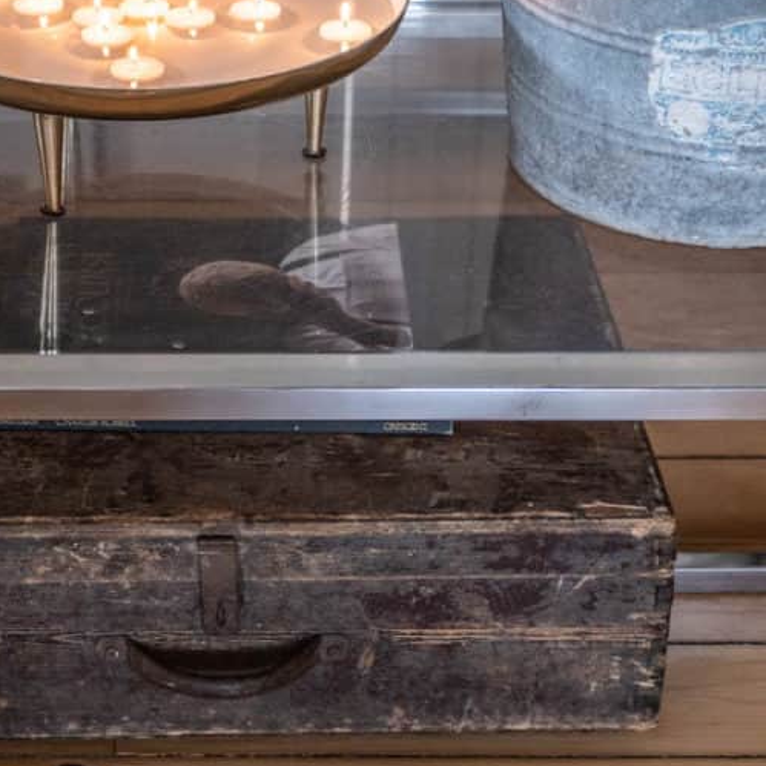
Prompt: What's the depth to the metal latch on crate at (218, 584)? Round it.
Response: 7 ft

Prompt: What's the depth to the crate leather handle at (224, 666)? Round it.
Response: 7 ft

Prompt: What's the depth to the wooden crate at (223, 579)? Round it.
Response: 7 ft

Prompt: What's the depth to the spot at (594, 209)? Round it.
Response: 7 ft

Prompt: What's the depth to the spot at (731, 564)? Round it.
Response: 8 ft

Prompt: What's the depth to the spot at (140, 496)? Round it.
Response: 7 ft

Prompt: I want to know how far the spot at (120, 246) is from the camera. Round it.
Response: 7 ft

